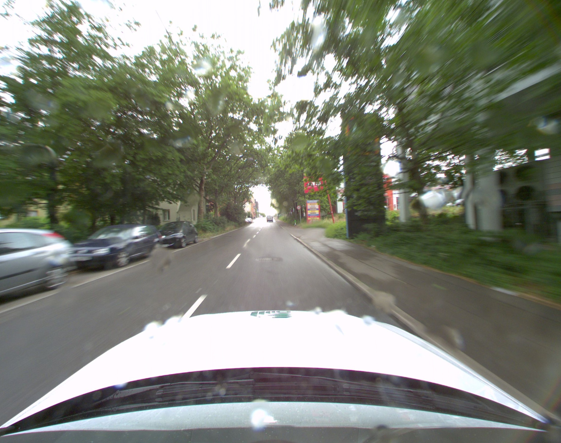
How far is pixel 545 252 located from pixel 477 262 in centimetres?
103

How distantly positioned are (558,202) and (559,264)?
1099 cm

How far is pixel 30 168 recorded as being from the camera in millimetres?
12674

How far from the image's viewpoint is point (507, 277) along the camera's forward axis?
4833 mm

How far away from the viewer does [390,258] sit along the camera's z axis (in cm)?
801

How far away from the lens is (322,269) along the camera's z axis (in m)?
7.39

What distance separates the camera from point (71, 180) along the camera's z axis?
18.8 meters

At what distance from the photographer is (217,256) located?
9999 mm

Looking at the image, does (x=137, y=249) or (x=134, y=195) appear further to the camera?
(x=134, y=195)

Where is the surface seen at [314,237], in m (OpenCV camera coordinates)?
(2.30, 1.08, 17.14)

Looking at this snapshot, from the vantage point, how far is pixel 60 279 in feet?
18.7

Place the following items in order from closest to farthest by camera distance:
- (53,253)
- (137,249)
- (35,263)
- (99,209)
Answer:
(35,263)
(53,253)
(137,249)
(99,209)

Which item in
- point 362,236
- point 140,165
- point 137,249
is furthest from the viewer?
point 140,165

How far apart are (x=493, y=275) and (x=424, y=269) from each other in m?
1.51

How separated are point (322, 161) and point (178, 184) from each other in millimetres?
16813

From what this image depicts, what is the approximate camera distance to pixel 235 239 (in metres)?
19.0

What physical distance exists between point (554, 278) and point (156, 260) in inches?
415

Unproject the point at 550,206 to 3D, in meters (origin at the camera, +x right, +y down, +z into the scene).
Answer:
(12.46, -0.71, 12.10)

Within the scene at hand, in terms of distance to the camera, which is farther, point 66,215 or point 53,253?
point 66,215

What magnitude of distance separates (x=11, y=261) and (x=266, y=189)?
55.2 m

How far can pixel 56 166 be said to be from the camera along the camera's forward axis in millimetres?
16231

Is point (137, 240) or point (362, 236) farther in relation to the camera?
point (362, 236)

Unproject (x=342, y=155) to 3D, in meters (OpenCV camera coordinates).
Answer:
(2.24, -2.40, 9.16)
